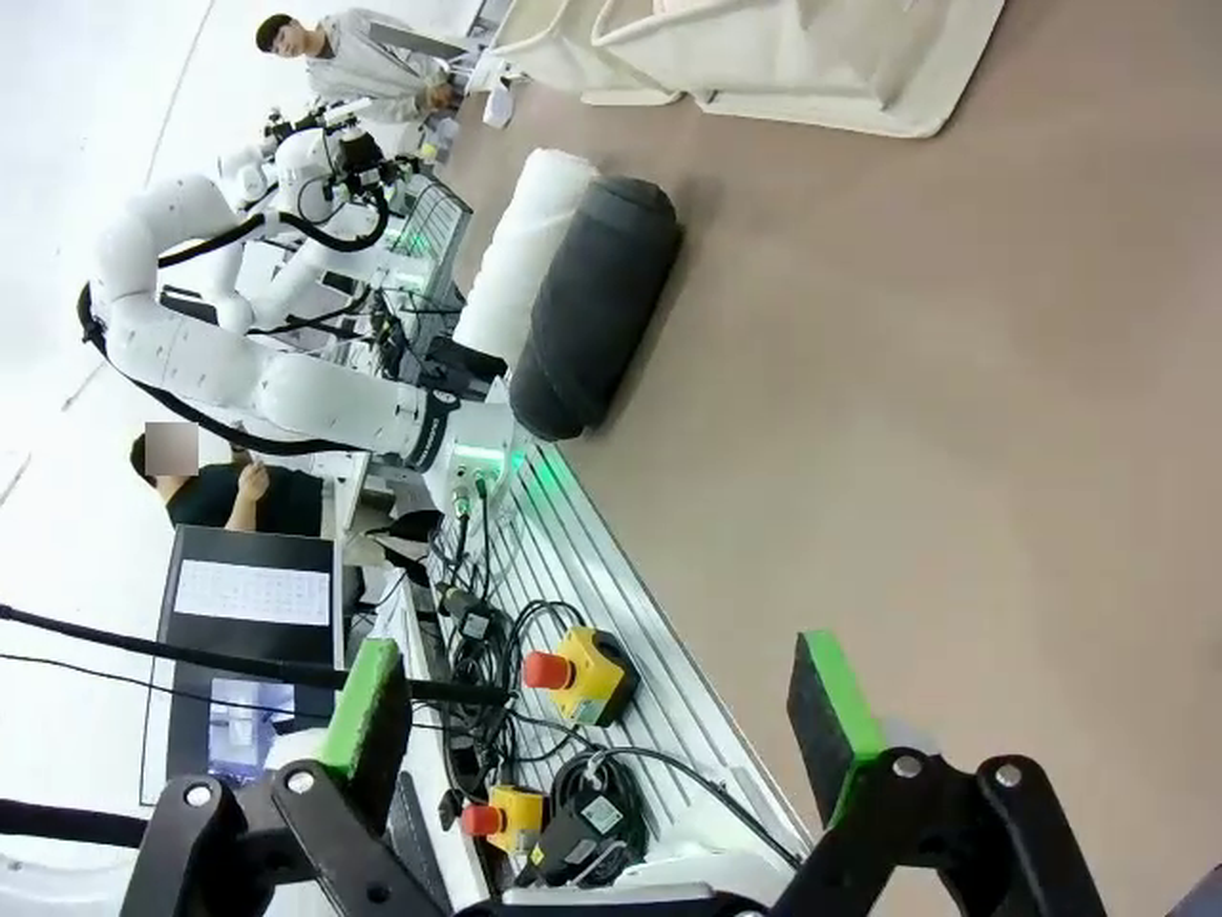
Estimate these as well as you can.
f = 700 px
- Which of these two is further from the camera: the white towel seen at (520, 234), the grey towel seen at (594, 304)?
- The white towel
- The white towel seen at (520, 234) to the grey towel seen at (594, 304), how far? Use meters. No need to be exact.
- 0.19 meters
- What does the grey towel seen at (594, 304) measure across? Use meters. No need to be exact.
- 0.09 meters
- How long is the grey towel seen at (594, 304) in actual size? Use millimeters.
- 210 millimeters
